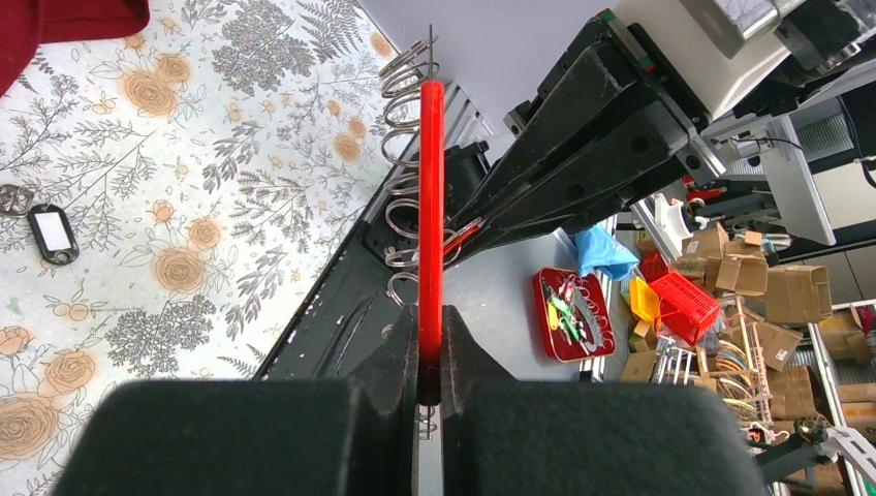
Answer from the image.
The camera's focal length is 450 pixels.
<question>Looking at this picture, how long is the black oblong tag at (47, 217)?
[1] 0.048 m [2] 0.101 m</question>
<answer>[1]</answer>
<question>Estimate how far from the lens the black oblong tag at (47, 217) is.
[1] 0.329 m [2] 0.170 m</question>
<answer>[1]</answer>
